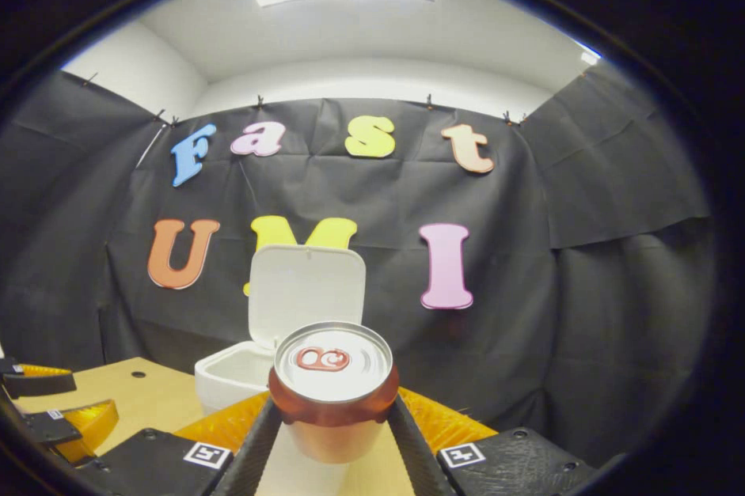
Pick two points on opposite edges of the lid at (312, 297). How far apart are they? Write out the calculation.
Physical span ≈ 18.7 cm
Opposite edges: (249, 295), (363, 300)
Span in the image = sqrt((363 - 249)^2 + (300 - 295)^2) = 114 px
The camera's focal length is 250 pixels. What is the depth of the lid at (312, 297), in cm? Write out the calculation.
Depth = focal length * physical span / span in the image = 250 * 18.7 / 114 = 41.0 cm
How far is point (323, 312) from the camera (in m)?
0.406
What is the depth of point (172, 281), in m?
0.787
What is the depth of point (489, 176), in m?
0.726
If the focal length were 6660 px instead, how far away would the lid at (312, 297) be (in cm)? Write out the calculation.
Depth = focal length * physical span / span in the image = 6660 * 18.7 / 114 = 1092.5 cm
